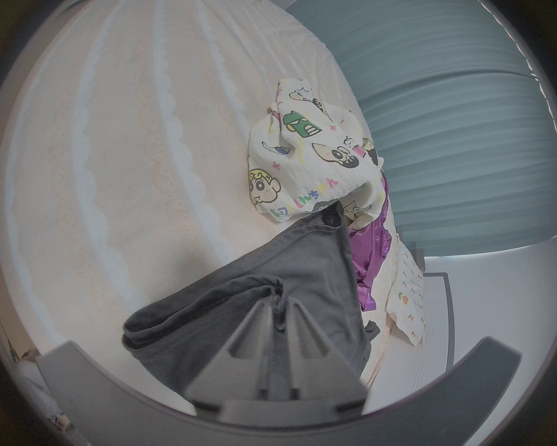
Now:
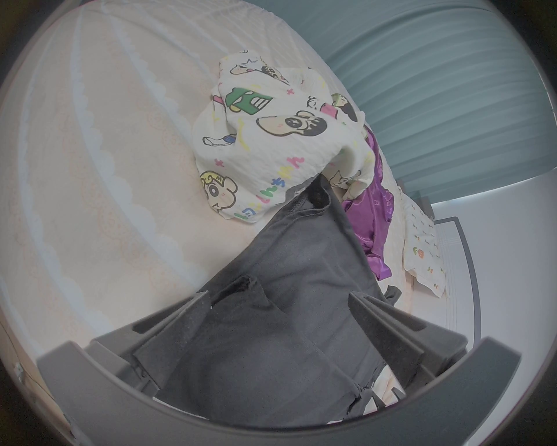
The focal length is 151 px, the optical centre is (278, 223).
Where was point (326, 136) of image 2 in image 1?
[356, 170]
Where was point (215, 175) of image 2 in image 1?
[265, 174]
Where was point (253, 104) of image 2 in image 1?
[306, 129]
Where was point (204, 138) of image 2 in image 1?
[263, 143]
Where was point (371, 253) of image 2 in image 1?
[362, 283]
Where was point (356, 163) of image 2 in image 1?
[371, 198]
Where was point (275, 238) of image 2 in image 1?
[293, 240]
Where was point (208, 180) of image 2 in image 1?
[257, 176]
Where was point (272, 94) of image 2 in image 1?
[320, 126]
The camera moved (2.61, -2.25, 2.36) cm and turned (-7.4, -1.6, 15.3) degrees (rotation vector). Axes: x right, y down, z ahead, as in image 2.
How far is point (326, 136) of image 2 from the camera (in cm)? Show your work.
In image 1: (356, 170)
Lens distortion: too large to triangulate
Estimated depth ≈ 9.3 cm
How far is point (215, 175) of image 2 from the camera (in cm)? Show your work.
In image 1: (265, 174)
Lens distortion: small
Corrected for the turn = (265, 174) rotated by (7.4, 1.6, -15.3) degrees = (253, 157)
Shift in x = 253 - 215 = 38 px
Pixels from centre = 253 - 278 = -25 px
Depth = (focal length × move right - pixels from centre × move ahead) / shift = (151 × 2.61 - (-25) × 2.36) / 38 = (394.11 - (-59)) / 38 = 453.11 / 38 = 11.9 cm
